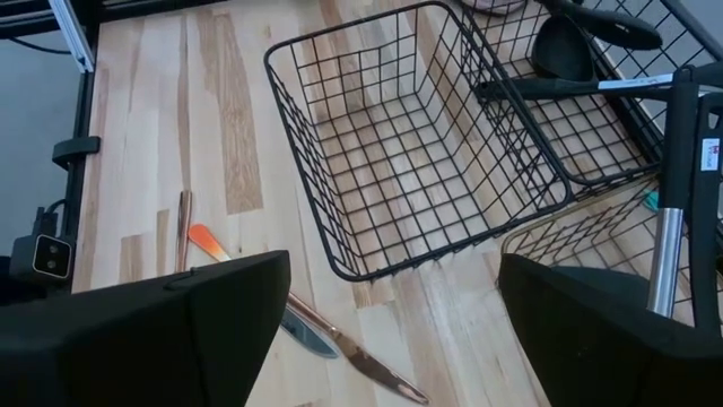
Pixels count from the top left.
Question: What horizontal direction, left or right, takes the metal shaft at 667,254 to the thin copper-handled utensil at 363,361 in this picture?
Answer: Left.

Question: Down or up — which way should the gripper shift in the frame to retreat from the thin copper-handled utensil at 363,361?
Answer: Up.

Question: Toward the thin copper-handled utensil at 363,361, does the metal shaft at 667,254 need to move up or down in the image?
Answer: Down.

